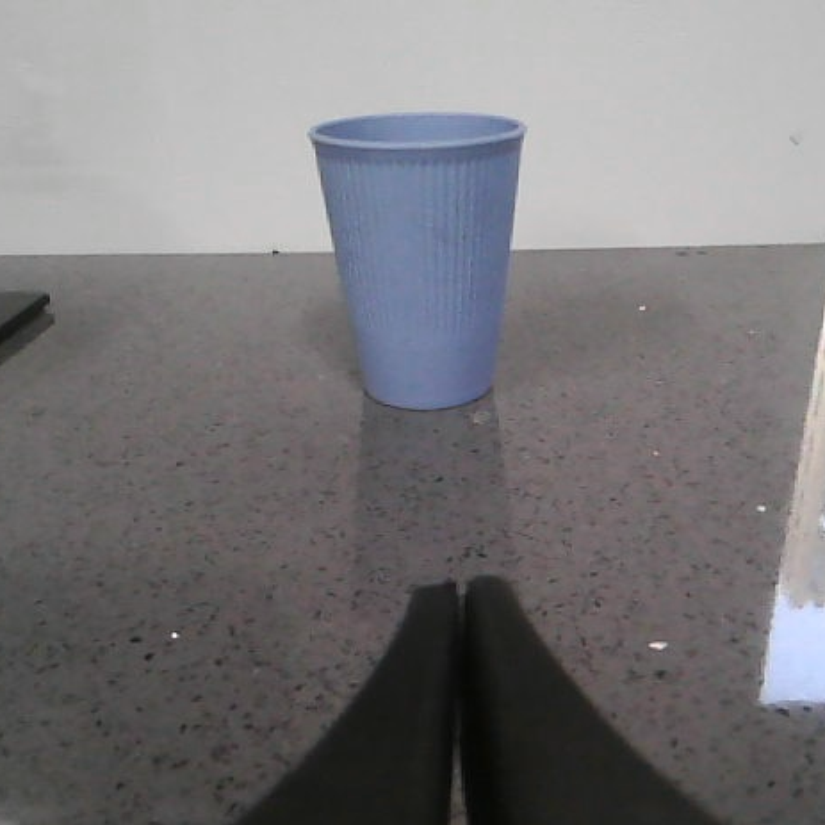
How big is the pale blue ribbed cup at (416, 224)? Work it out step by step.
True span: about 11.9 cm
Edges: (416, 114), (416, 410)
Span in pixels = 410 - 114 = 296 px
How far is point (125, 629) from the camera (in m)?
0.237
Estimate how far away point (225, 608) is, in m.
0.244
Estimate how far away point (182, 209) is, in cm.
56.2
